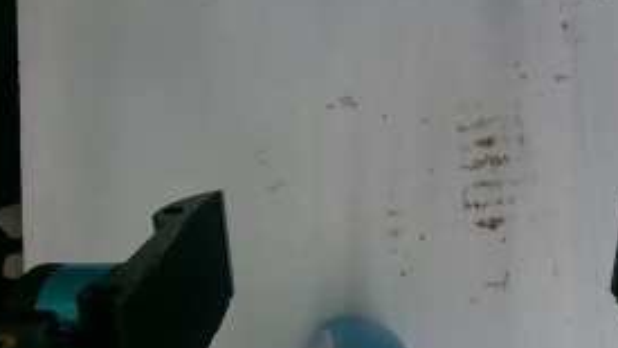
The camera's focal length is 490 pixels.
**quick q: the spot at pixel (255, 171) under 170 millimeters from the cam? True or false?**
False

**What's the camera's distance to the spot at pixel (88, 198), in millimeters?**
258 millimeters

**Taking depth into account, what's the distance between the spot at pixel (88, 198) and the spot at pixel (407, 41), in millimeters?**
185 millimeters

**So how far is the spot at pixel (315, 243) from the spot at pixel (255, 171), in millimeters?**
49 millimeters

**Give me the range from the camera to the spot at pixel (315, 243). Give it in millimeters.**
257 millimeters

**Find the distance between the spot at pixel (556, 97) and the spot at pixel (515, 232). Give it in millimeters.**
82 millimeters

